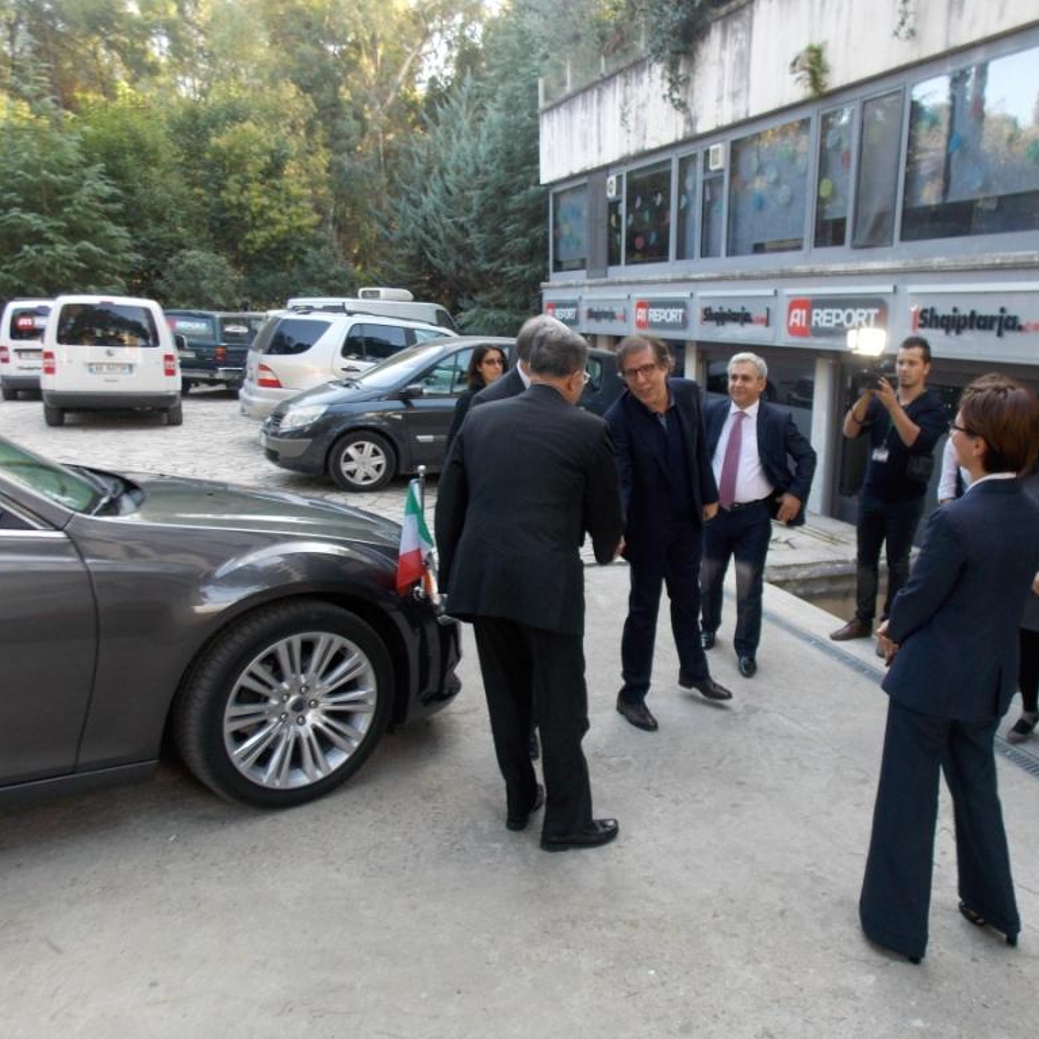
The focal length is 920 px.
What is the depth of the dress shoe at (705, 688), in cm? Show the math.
Edges: (682, 677), (730, 700)
Physical size across the line of sight ≈ 27.0 cm
Size in the image = √((730 - 682)² + (700 - 677)²) = 53 px
Distance = focal length · physical size / size in the image = 920 · 27.0 / 53 = 468.7 cm
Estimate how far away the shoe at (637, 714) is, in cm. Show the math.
Edges: (618, 697), (657, 730)
Physical size across the line of sight ≈ 24.0 cm
Size in the image = √((657 - 618)² + (730 - 697)²) = 51 px
Distance = focal length · physical size / size in the image = 920 · 24.0 / 51 = 432.9 cm
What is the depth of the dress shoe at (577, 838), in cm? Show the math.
Edges: (540, 847), (619, 827)
Physical size across the line of sight ≈ 28.1 cm
Size in the image = √((619 - 540)² + (847 - 827)²) = 81 px
Distance = focal length · physical size / size in the image = 920 · 28.1 / 81 = 319.2 cm
